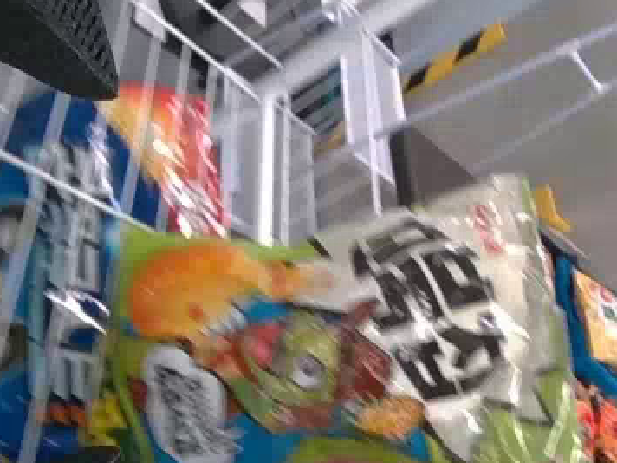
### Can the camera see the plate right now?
Nope.

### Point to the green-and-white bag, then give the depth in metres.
(331, 345), 0.285 metres

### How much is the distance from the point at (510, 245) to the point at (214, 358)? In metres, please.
0.145

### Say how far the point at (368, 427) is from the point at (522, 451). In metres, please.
0.063

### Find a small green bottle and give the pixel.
Not in the image.

